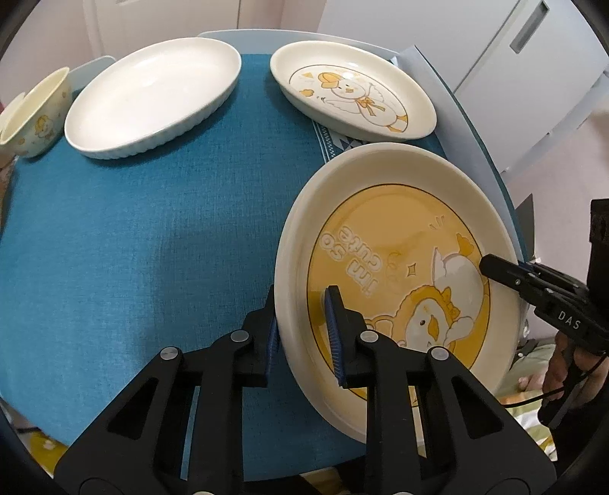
[request] Tell me the distance from the viewpoint to the point at [461, 269]. [cm]
[reply] Around 15.1 centimetres
[request] What's the z-distance of the point at [171, 218] from the camera? [cm]
[reply] Around 14.4 centimetres
[request] I'd like to know the distance between the point at [151, 270] and the point at [171, 218]. [cm]
[reply] Around 3.9 centimetres
[request] Say the depth of the point at [188, 204]. [cm]
[reply] Around 15.0 centimetres
[request] Give me the depth of the point at [151, 270]. [cm]
[reply] Around 12.8 centimetres
[request] Kindly provide the distance between the point at [336, 315] and the point at [461, 269]. [cm]
[reply] Around 12.5 centimetres
